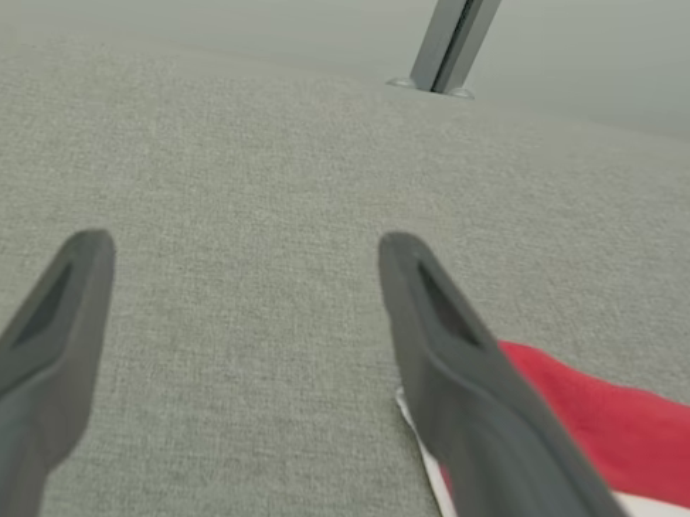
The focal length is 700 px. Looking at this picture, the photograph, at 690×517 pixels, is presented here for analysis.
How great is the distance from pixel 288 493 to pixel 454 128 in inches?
10.91

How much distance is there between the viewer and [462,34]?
0.760 metres

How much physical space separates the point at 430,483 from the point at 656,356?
0.129m

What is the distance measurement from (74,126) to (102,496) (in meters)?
0.201

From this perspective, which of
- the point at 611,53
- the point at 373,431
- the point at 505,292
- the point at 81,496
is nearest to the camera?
the point at 81,496

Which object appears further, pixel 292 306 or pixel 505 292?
pixel 505 292

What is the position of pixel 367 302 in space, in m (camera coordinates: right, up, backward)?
(0.009, -0.018, -0.288)

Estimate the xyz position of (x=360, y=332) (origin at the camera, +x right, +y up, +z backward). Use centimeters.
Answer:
(0.5, -2.8, -27.5)

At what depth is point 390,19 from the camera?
732 millimetres

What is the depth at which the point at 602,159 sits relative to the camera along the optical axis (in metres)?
0.449

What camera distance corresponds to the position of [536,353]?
286 mm

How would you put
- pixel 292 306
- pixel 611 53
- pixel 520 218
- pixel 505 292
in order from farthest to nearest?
pixel 611 53 → pixel 520 218 → pixel 505 292 → pixel 292 306

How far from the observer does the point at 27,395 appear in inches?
2.91

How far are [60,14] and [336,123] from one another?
0.453 m

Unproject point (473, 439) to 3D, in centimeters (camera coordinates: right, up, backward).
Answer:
(1.3, -1.9, -7.6)

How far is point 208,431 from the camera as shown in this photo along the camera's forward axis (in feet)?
0.746

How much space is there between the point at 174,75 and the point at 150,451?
25.4 centimetres

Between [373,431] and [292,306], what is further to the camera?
[292,306]

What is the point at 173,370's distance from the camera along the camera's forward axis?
0.240m

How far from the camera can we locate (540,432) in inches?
2.91

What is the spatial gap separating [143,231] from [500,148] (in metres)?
0.234

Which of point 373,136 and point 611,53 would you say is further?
point 611,53

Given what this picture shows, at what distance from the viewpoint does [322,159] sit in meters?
0.363
